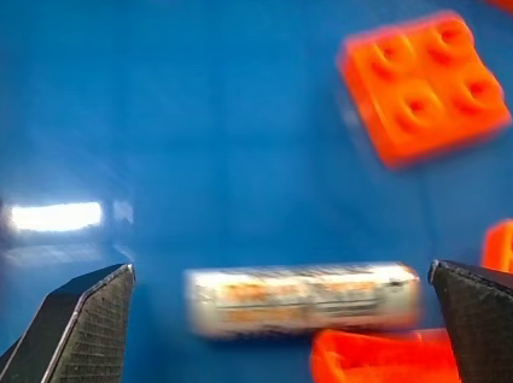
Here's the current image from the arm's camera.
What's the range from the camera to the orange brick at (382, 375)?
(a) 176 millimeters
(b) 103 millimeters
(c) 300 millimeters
b
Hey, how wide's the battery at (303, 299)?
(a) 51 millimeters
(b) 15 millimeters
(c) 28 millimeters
b
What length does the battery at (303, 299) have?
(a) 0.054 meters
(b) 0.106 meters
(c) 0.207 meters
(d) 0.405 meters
a
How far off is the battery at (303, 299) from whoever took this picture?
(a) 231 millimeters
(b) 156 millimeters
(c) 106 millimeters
c
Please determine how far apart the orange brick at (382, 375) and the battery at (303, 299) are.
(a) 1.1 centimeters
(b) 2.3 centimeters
b
